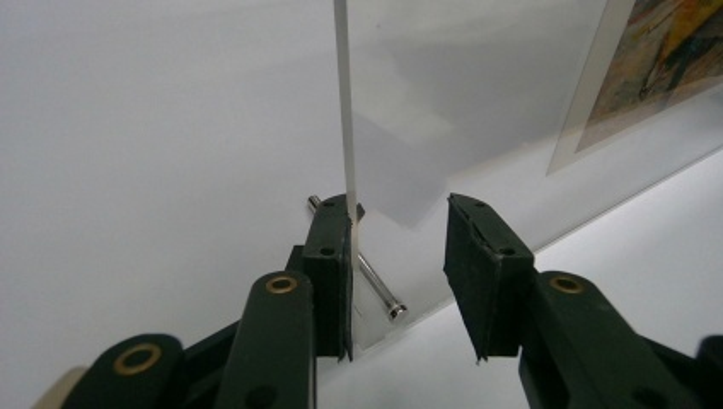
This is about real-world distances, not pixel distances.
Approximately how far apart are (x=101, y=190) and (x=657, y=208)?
27.2 cm

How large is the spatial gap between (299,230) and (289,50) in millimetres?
136

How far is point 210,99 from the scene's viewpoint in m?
0.204

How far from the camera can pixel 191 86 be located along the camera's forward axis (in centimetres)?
20.9

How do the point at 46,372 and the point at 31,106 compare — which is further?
the point at 31,106

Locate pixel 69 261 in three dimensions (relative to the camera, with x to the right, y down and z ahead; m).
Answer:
(-0.115, 0.022, 0.144)

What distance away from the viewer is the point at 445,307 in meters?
0.158

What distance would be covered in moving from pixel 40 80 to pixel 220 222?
14.0cm

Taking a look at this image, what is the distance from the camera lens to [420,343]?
14.4 centimetres

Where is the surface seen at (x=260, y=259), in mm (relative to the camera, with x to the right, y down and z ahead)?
(-42, 23, 151)

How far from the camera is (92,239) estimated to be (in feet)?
0.493

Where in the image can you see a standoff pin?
(375, 282)

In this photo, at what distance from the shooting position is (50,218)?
0.153 metres

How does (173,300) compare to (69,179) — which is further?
(69,179)

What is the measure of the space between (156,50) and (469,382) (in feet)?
0.812

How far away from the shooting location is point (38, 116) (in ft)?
0.603

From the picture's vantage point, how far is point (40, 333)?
129 mm

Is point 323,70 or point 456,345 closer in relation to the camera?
point 456,345
